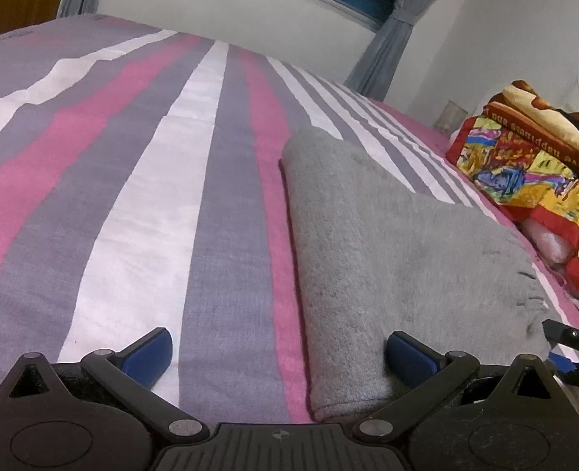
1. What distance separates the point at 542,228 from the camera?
around 63.1 centimetres
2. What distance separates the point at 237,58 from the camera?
around 75.8 centimetres
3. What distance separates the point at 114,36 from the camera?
around 55.5 centimetres
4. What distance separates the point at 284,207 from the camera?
around 25.7 centimetres
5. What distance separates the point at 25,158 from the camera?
around 17.7 centimetres
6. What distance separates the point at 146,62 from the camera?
around 44.1 centimetres
